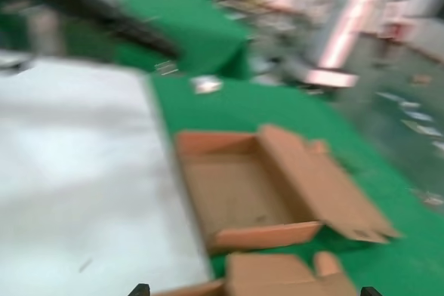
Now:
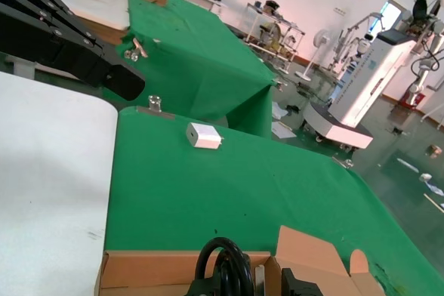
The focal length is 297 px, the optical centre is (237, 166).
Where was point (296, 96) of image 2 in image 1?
[275, 47]
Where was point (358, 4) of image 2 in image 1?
out of view
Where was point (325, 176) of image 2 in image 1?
[294, 101]
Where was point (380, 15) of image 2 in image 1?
out of view
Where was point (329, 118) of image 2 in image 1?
[309, 63]
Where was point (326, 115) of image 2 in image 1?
[306, 61]
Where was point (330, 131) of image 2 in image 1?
[312, 75]
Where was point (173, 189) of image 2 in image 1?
[193, 116]
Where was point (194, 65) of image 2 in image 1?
[182, 35]
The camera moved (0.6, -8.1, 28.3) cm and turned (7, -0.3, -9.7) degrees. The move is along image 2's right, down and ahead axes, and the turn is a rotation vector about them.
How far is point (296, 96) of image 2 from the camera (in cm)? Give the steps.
In image 1: (275, 47)
Lens distortion: small
Without the rotation = (275, 47) rotated by (-7, 0.3, 9.7) degrees = (291, 95)
Disparity in x = 291 − 296 = -5 px, too small to triangulate
Depth by eye ≈ 440.5 cm
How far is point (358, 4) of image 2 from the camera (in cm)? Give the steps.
In image 1: out of view, so can't triangulate
Depth by eye ≈ 580.9 cm
